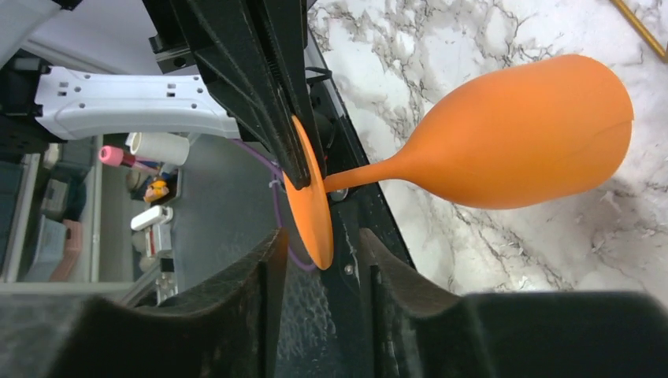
How far away is the orange foot disc near (307, 200) from the hand's fingertips? Tell me briefly.
=> Something like 1.7 cm.
